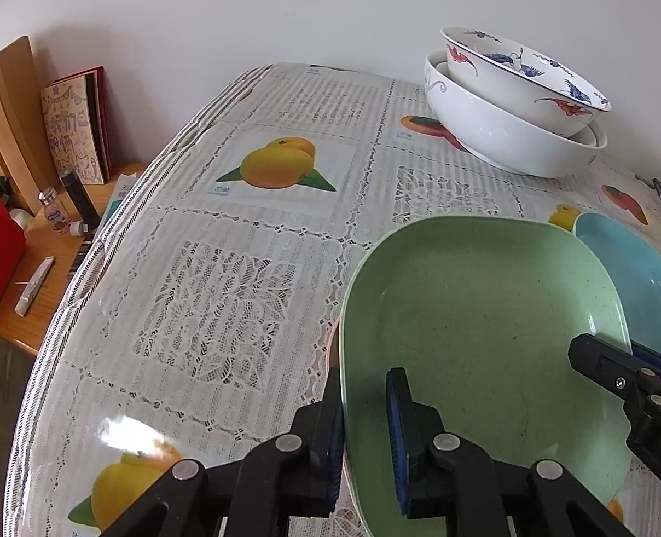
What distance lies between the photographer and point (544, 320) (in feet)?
0.450

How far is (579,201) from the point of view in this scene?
25.7 centimetres

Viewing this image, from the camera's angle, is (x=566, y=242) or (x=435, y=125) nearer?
(x=566, y=242)

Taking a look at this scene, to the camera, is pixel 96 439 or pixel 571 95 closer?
pixel 96 439

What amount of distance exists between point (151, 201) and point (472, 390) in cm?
23.7

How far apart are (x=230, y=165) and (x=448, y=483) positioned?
9.73 inches

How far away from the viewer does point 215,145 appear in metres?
0.261

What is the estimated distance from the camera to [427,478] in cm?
6.5

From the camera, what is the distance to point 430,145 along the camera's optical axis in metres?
0.280

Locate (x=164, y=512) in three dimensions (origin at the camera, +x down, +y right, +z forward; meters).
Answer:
(0.050, -0.038, 0.052)

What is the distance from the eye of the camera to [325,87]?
340 millimetres

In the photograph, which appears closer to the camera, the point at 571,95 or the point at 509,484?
the point at 509,484

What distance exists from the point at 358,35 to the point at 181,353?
1.294ft

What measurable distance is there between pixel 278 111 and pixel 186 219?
0.505ft

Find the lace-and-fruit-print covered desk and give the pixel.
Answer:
(220, 263)

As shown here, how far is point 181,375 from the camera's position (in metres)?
0.150

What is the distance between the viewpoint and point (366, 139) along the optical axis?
27.5 cm

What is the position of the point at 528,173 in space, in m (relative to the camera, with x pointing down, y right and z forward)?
(-0.087, 0.169, 0.249)
